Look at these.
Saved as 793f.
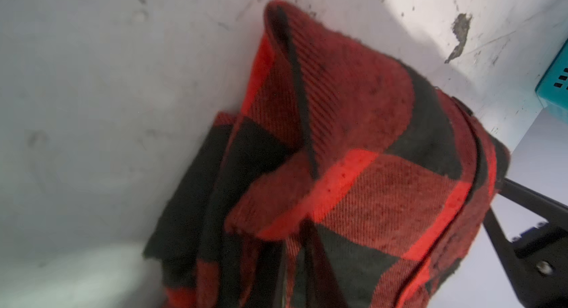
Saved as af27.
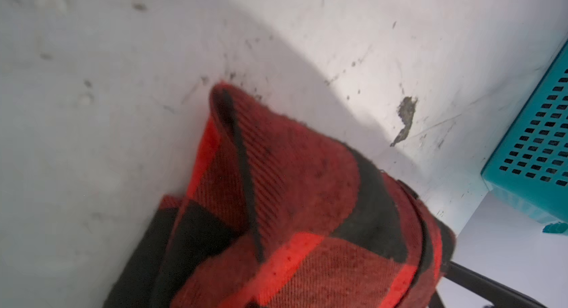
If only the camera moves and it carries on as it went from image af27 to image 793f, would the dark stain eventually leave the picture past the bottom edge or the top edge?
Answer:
the top edge
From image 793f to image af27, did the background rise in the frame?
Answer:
no
